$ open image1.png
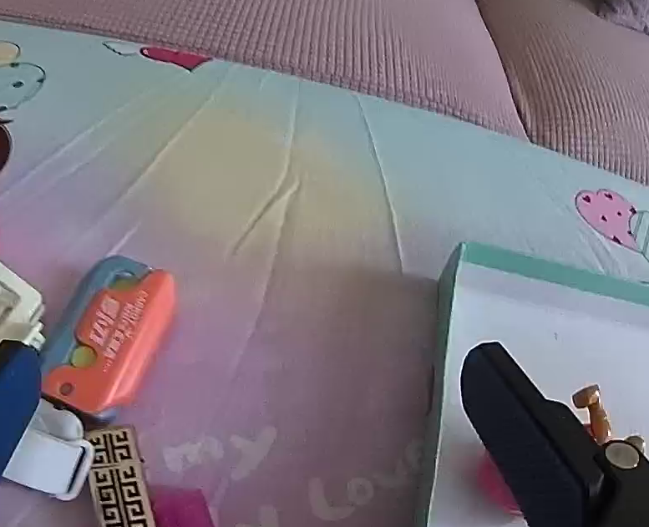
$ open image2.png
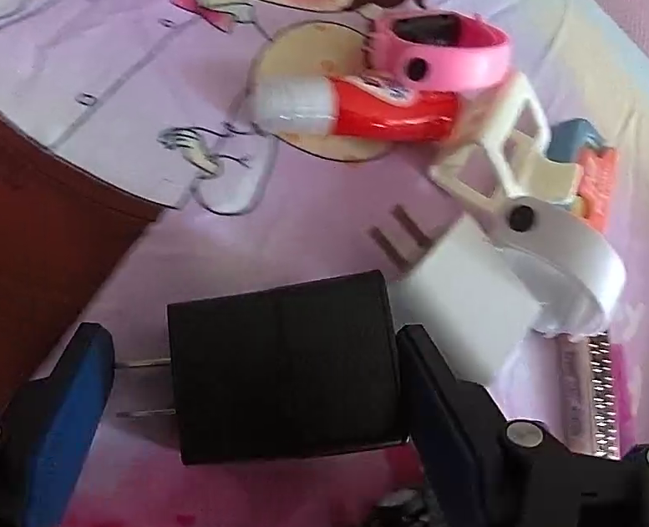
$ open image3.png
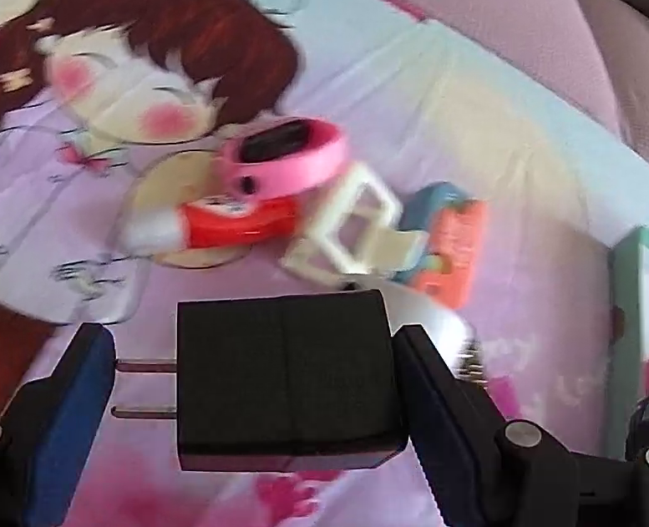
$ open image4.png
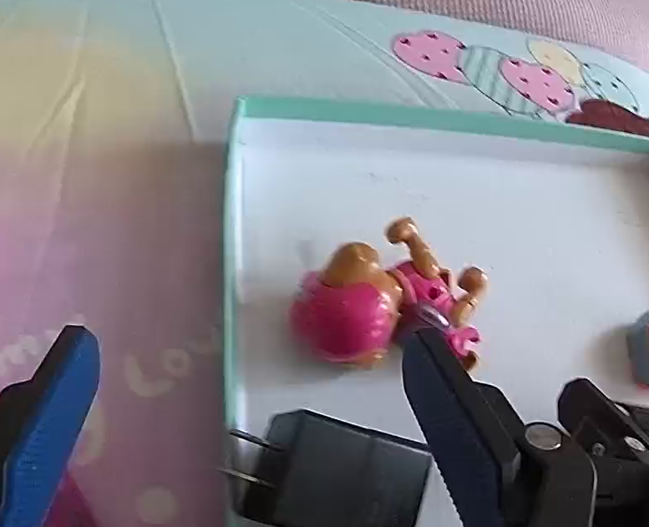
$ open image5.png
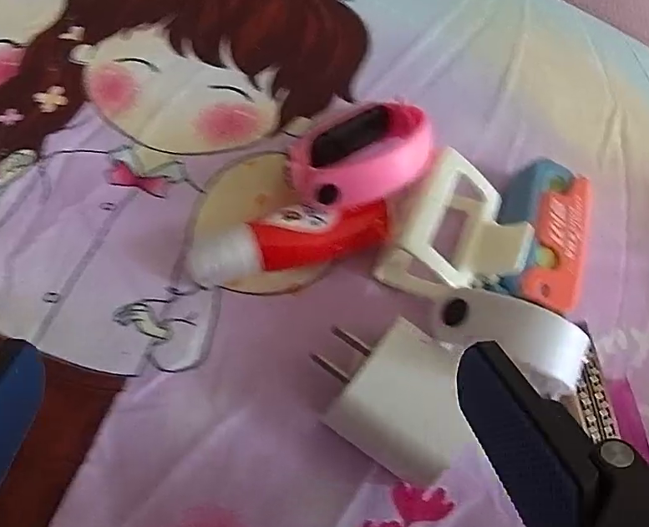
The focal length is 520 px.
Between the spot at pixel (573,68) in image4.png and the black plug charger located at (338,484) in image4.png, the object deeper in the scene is the spot at pixel (573,68) in image4.png.
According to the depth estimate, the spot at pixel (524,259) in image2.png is 6 inches from the camera.
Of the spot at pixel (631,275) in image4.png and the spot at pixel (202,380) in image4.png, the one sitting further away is the spot at pixel (631,275) in image4.png.
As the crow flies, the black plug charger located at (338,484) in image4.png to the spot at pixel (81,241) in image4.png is 6 inches.
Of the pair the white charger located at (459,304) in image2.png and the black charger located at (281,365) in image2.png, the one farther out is the white charger.
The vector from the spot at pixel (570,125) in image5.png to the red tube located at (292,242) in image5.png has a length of 7 inches.
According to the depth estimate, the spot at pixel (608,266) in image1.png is 11 inches from the camera.
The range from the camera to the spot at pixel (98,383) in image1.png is 7 inches.
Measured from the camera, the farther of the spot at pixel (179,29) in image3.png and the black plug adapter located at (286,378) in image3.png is the spot at pixel (179,29) in image3.png.
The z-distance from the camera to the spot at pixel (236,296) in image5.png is 7 inches.
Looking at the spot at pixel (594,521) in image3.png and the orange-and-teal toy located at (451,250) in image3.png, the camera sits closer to the spot at pixel (594,521) in image3.png.
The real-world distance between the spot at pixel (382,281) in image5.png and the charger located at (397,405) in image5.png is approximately 2 inches.
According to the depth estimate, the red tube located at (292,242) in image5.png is 7 inches from the camera.
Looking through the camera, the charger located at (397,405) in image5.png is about 6 inches away.
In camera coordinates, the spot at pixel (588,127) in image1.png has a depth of 17 inches.
